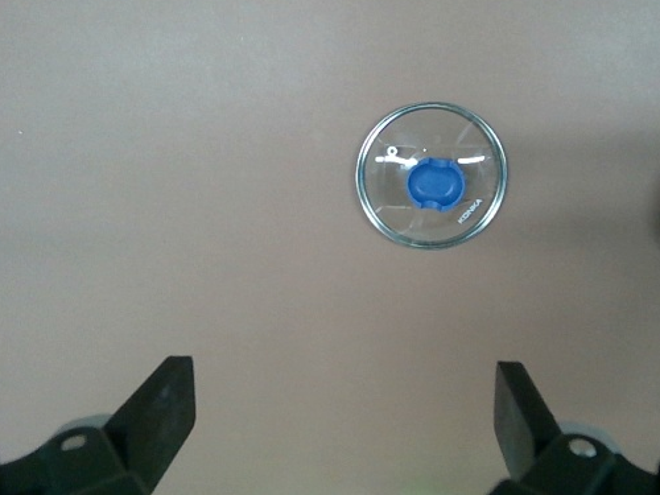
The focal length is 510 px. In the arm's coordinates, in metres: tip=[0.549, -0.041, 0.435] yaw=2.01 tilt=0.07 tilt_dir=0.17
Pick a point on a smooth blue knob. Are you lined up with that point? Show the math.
Smooth blue knob: at (436, 178)
Where the gripper would land: (376, 191)
Error right in the image ≈ 0.065 m
Error up in the image ≈ 0.020 m
Image right, in the arm's axes = (cos(yaw), sin(yaw)) = (cos(2.01), sin(2.01)) = (-0.425, 0.905)
Image up, in the arm's axes = (-sin(yaw), cos(yaw)) = (-0.905, -0.425)
Move = error right · image right + error up · image up = 0.065 · (-0.425, 0.905) + 0.020 · (-0.905, -0.425) = (-0.046, 0.050) m
New position = tip + move = (0.549, -0.041) + (-0.046, 0.050) = (0.503, 0.009) m
Length of the move = √((-0.046)² + 0.050²) = 0.068 m
Lined up (within 0.02 m)? 0.068 ≥ 0.02, so no
